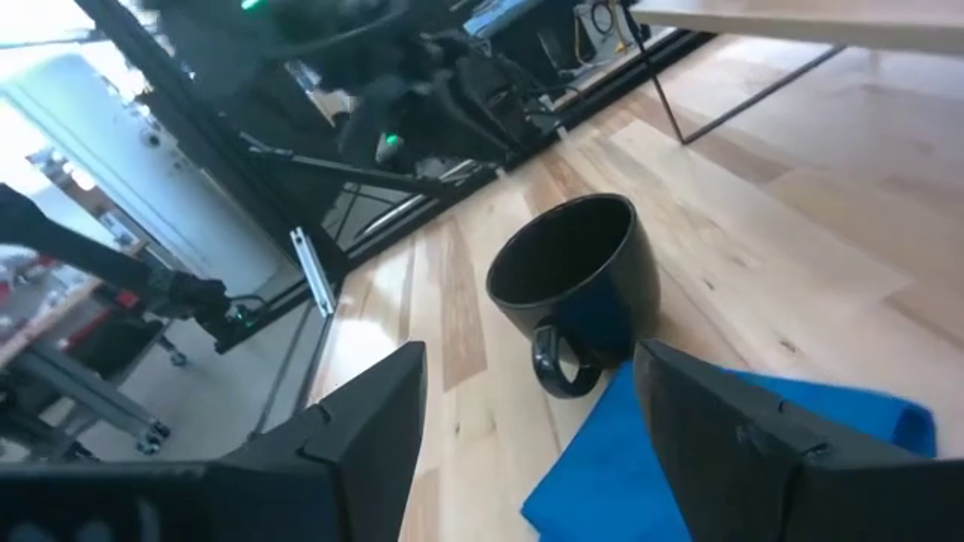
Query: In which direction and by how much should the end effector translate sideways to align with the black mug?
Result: Right: 3.7 centimetres.
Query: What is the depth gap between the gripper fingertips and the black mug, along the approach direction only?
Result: About 25.3 centimetres.
